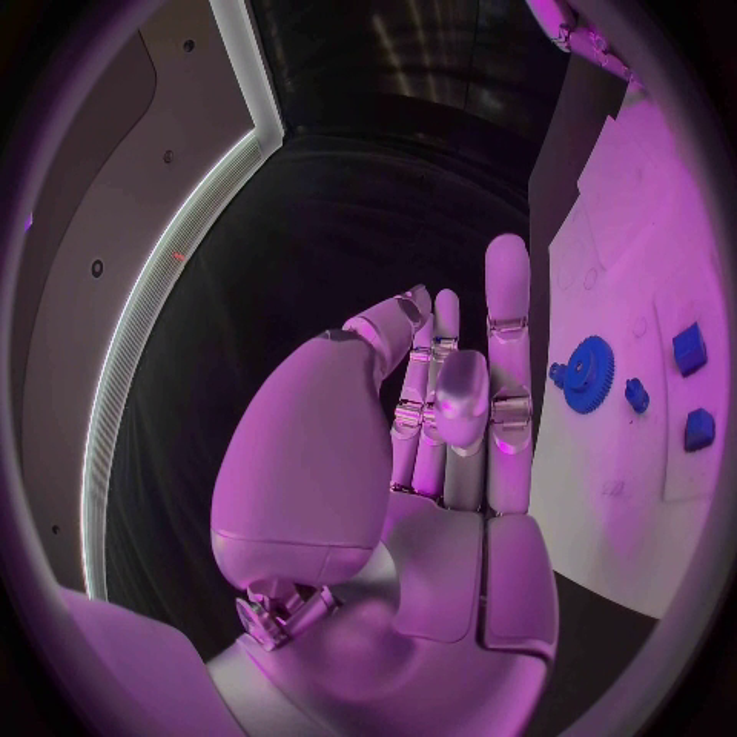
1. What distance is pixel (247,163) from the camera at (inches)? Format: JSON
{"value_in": 39.2}
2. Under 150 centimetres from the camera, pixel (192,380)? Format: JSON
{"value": true}
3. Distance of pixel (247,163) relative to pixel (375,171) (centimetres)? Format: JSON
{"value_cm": 95.9}
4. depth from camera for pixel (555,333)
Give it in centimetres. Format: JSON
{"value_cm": 20.6}
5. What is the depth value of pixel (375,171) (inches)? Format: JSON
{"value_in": 31.3}
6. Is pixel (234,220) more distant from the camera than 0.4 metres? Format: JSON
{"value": true}
